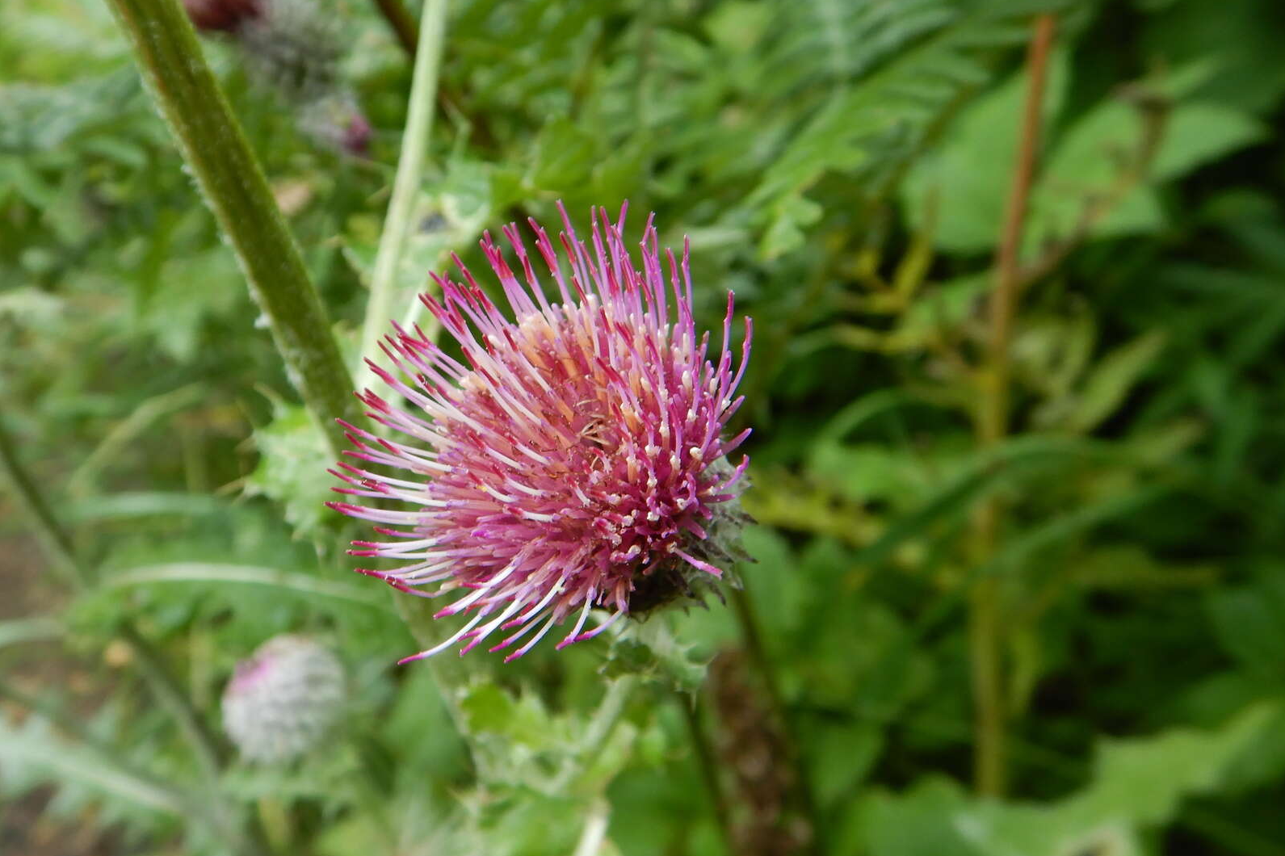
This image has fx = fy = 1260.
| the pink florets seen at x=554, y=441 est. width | 3.9 centimeters |
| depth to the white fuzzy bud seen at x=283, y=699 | 20.4 centimeters |
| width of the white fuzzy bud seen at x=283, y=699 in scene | 2.2 centimeters |
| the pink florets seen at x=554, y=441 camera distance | 12.7 centimeters |
